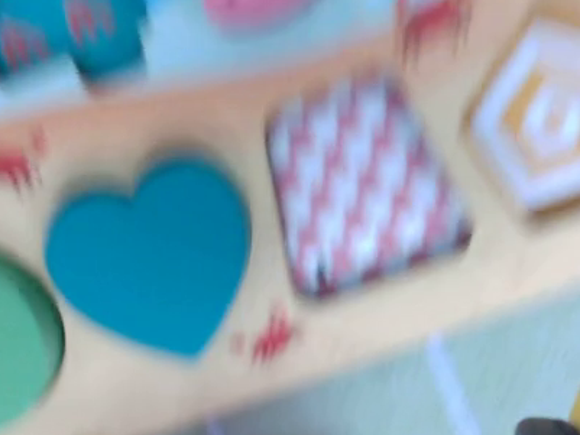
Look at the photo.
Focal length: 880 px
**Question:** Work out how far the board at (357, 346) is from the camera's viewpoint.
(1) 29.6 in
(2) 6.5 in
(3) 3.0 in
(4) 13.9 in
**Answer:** 2

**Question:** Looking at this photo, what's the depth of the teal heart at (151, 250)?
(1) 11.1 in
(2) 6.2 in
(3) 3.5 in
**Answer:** 2

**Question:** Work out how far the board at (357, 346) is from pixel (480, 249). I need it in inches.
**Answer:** 1.2 in.

